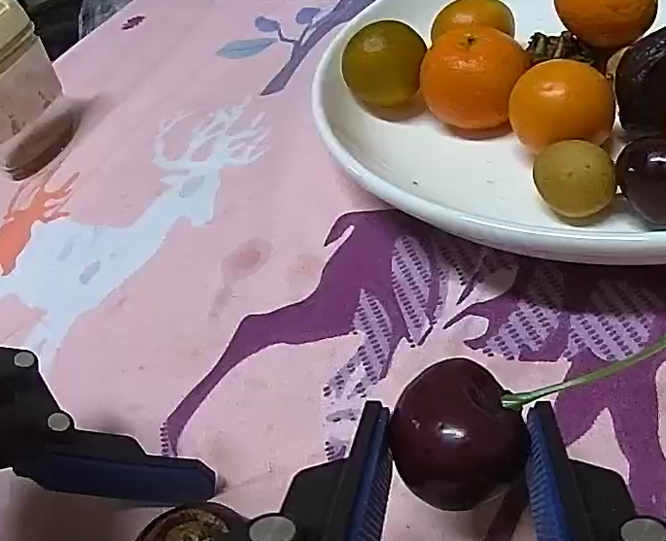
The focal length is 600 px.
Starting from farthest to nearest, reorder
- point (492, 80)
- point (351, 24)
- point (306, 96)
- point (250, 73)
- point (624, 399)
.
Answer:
point (250, 73) → point (306, 96) → point (351, 24) → point (492, 80) → point (624, 399)

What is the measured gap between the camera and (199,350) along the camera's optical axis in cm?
21.6

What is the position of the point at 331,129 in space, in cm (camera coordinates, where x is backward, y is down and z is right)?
(-21.5, -5.1, -0.2)

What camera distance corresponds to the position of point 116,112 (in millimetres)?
397

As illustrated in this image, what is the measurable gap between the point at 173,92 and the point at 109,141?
54 millimetres

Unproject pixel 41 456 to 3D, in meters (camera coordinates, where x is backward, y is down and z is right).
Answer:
(-0.151, 0.051, -0.086)

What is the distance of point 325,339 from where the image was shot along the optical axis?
19.9 centimetres

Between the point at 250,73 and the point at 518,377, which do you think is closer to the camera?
the point at 518,377

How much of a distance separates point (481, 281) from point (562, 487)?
11.1cm

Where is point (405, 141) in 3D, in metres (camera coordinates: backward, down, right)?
(-0.244, -0.054, 0.029)

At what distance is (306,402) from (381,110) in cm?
13.7

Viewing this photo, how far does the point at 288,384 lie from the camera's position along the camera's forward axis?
0.632ft

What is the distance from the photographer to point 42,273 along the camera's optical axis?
293 millimetres

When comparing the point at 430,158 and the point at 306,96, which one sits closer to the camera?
the point at 430,158

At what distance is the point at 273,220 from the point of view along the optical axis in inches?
9.77

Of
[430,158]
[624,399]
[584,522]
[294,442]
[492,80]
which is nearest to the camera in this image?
[584,522]

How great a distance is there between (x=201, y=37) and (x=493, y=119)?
301mm

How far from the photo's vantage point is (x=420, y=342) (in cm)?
18.6

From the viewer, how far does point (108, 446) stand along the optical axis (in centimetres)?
16.3

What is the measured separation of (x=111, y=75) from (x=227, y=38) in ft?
0.363

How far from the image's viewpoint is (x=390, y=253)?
0.213 m

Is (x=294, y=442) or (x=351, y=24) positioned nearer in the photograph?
(x=294, y=442)

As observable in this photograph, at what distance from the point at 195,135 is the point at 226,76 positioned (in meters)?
0.065
